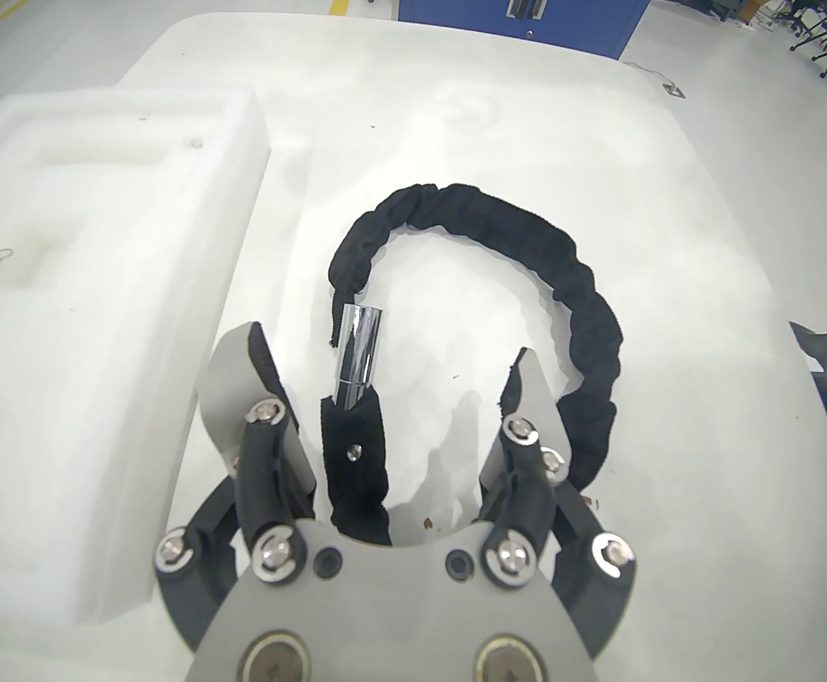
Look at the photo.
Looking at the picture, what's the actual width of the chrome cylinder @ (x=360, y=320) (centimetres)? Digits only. 1.6
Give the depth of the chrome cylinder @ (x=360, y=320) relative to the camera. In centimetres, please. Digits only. 13.3
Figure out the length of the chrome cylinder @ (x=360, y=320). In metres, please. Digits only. 0.045
